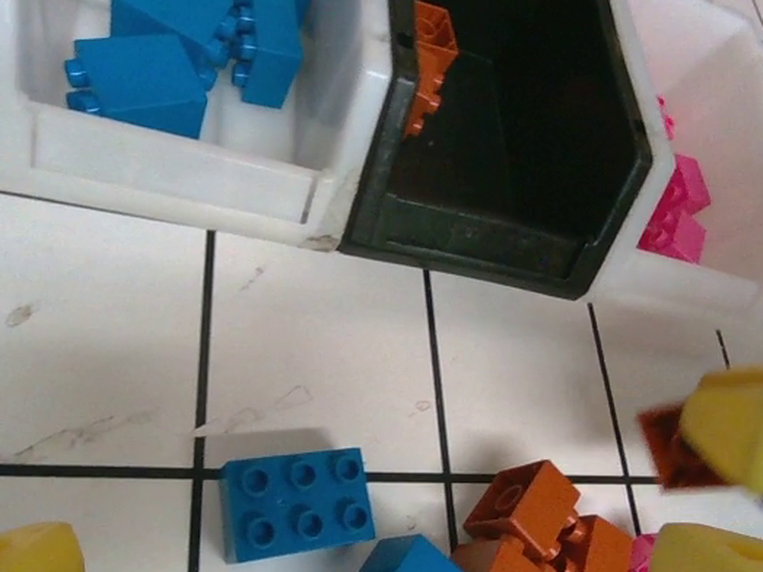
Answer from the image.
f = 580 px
Q: Moving the black container seen at [515, 186] which way, right or left, would make it more off-centre in the picture?
A: right
Q: In a right-to-left scan of the image, is the black container seen at [515, 186] met before or after the midpoint?
A: before
